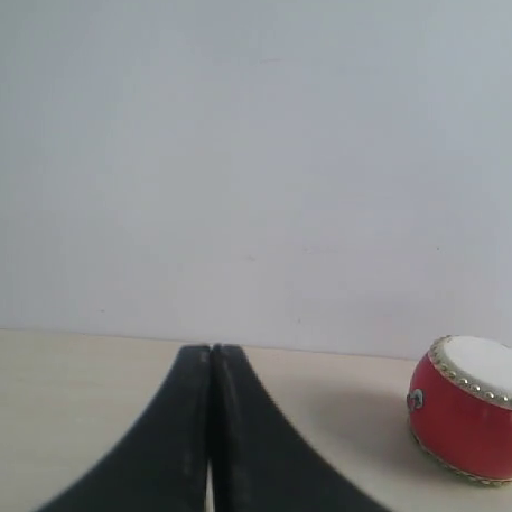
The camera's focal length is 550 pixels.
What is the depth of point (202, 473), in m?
0.07
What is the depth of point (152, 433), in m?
0.08
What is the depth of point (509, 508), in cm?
52.7
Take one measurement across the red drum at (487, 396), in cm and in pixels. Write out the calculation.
Real size ≈ 13.9 cm
Edges: (452, 468), (511, 349)
Size in the image = √((511 − 452)² + (468 − 349)²) = 133 px
